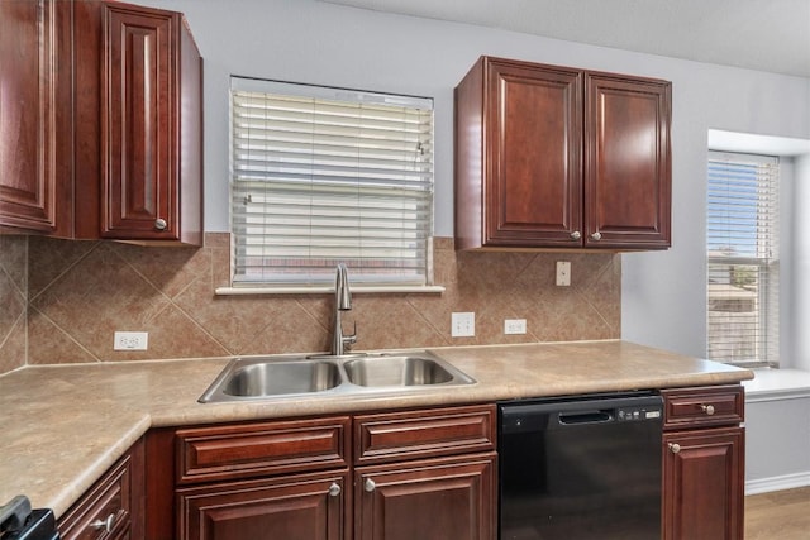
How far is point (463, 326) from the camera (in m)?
2.070
